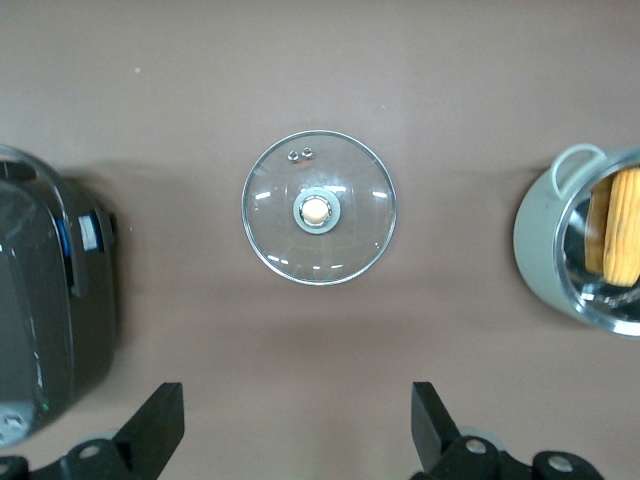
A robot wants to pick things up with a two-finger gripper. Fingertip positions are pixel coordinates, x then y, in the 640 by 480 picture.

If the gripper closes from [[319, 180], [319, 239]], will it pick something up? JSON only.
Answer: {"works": true}

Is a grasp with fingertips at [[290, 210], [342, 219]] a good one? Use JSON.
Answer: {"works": true}

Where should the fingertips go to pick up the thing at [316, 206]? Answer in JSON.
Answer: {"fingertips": [[297, 187], [337, 231]]}

